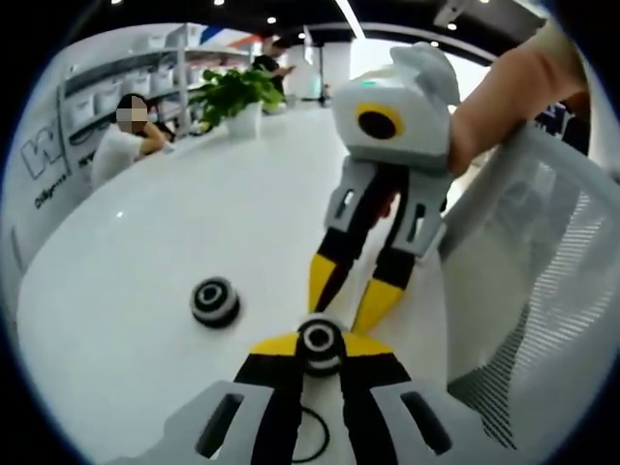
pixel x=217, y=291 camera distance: 6 inches
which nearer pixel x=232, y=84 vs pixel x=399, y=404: pixel x=399, y=404
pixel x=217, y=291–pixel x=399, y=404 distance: 6 inches
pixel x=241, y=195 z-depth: 12 inches
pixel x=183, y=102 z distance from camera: 62 inches
